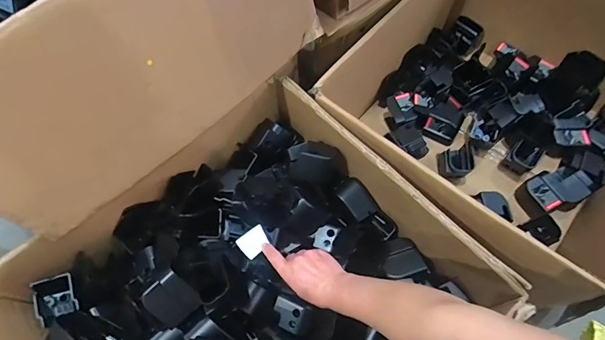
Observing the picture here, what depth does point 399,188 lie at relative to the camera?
579 mm

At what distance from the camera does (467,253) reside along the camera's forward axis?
21.05 inches

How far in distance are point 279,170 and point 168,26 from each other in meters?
0.36

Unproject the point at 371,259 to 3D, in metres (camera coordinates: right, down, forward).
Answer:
(0.123, 0.159, 0.669)

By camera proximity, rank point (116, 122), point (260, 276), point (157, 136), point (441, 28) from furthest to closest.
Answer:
point (441, 28), point (260, 276), point (157, 136), point (116, 122)

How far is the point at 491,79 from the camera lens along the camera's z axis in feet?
3.01

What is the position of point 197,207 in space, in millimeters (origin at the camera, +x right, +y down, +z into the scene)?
(-194, 69, 697)

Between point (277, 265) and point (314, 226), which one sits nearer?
point (277, 265)

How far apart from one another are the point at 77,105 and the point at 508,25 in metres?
1.11

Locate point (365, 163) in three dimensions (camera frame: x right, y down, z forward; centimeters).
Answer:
(10.3, -1.0, 61.0)

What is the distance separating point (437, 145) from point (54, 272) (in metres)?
0.82

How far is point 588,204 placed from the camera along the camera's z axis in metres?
0.81

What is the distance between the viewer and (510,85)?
0.89m

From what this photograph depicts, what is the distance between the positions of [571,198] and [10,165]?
3.231 ft

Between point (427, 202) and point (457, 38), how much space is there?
2.019 ft

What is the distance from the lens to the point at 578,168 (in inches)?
32.55

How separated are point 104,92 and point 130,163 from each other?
123mm

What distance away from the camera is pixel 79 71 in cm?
44.5

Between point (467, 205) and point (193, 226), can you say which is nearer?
point (467, 205)

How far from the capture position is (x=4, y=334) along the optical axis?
0.53 metres

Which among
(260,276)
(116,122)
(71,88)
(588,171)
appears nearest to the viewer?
(71,88)

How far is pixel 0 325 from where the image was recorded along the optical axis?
0.53m
